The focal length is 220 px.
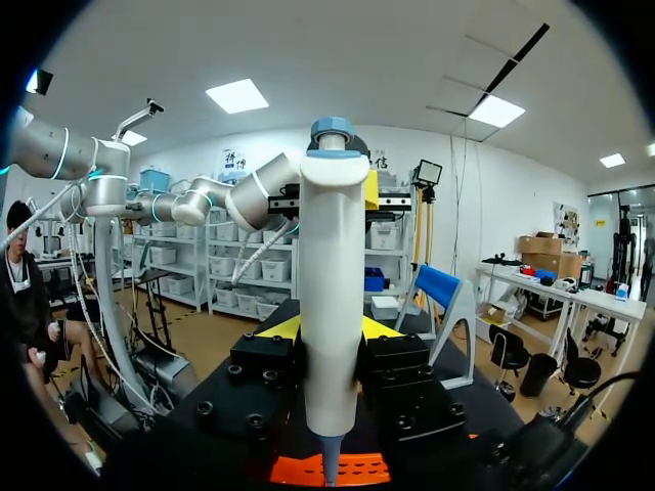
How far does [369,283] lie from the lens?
2.104 m

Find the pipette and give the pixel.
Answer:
[332,306]

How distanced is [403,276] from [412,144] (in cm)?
177.9

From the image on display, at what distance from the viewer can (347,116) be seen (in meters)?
2.479

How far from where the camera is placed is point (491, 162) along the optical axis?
2.518m

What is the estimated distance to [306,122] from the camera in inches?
105.22

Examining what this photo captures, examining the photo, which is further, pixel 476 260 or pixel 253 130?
pixel 253 130

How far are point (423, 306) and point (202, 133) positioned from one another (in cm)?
395.7

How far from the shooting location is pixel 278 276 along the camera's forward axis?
7.558 feet

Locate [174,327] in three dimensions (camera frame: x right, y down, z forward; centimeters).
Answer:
(-176.3, 99.6, 179.1)

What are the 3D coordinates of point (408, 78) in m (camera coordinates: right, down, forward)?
(0.749, -1.564, 1.570)

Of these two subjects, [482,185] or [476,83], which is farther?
[482,185]

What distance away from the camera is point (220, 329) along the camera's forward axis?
6.582 ft

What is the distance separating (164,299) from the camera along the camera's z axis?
2.507 metres

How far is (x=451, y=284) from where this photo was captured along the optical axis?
0.406 m

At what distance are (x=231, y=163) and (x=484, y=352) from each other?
4004mm

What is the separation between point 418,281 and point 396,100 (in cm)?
225.5

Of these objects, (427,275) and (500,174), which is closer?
(427,275)
